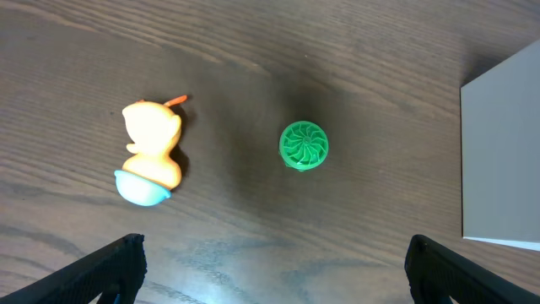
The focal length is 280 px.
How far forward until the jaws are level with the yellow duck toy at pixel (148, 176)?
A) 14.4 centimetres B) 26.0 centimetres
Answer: A) 14.4 centimetres
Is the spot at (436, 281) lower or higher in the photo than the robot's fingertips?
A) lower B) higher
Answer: A) lower
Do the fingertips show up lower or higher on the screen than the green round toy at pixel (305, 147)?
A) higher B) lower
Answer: B) lower
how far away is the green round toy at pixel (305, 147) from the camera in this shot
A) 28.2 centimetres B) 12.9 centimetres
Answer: A) 28.2 centimetres
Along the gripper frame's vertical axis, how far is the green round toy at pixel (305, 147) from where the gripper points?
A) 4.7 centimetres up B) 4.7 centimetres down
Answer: B) 4.7 centimetres down
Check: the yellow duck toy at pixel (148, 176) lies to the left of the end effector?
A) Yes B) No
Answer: A) Yes
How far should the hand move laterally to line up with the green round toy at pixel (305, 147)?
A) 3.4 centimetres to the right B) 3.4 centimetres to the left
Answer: A) 3.4 centimetres to the right
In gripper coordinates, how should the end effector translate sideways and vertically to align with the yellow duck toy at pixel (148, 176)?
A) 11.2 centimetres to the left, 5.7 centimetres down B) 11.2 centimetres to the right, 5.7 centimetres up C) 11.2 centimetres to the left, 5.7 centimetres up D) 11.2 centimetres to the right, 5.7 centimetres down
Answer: A) 11.2 centimetres to the left, 5.7 centimetres down
